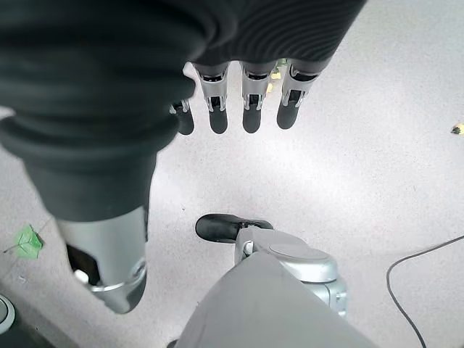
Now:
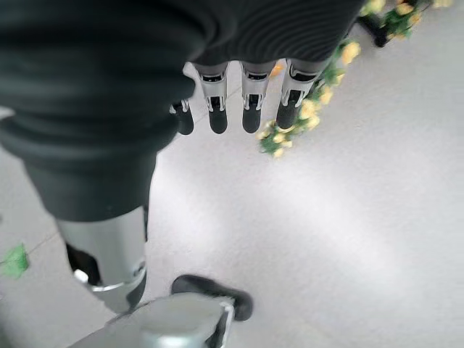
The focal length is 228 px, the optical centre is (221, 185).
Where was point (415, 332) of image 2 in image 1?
[406, 243]
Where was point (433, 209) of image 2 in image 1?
[412, 143]
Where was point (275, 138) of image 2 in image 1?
hidden
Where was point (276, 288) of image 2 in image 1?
[292, 224]
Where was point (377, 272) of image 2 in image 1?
[373, 199]
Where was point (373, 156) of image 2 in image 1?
[364, 101]
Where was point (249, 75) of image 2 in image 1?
on the gripper
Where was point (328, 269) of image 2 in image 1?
[334, 202]
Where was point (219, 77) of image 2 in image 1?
on the gripper
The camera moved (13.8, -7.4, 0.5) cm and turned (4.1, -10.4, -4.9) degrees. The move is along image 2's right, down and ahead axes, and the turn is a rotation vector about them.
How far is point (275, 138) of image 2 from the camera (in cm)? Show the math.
Match in image 1: hidden, so can't triangulate
Estimated depth ≈ 50.5 cm
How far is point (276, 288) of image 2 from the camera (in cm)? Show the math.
Match in image 1: (292, 224)
Lens distortion: small
Without the rotation = (292, 224) rotated by (-4.1, 10.4, 4.9) degrees = (338, 253)
Shift in x = 338 - 276 = 62 px
Pixels from centre = 338 - 221 = 117 px
Depth = (focal length × move right - pixels from centre × move ahead) / shift = (228 × 13.8 - 117 × 0.5) / 62 = (3146.4 - 58.5) / 62 = 3087.9 / 62 = 49.8 cm
